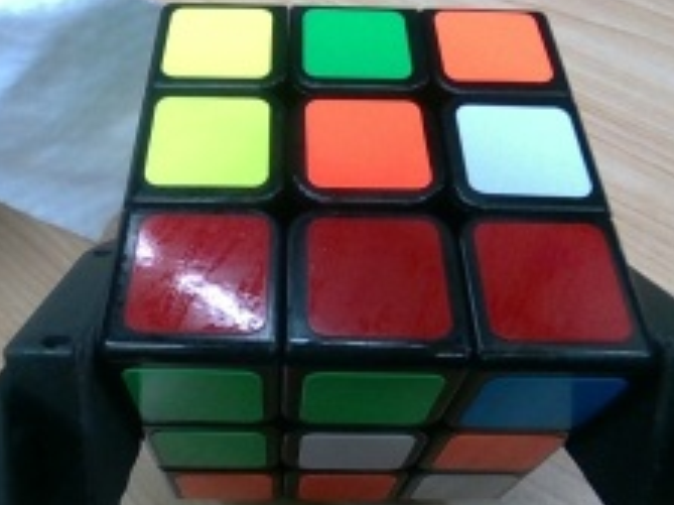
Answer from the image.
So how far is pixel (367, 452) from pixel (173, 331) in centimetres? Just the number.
3.3
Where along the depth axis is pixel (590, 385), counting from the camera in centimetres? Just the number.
7.2
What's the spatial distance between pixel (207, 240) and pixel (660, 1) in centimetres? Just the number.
19.6
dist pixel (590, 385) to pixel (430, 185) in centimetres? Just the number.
2.8
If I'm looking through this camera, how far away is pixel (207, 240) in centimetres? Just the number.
7.2
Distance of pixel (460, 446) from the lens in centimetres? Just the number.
8.4
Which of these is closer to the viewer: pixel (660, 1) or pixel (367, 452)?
pixel (367, 452)
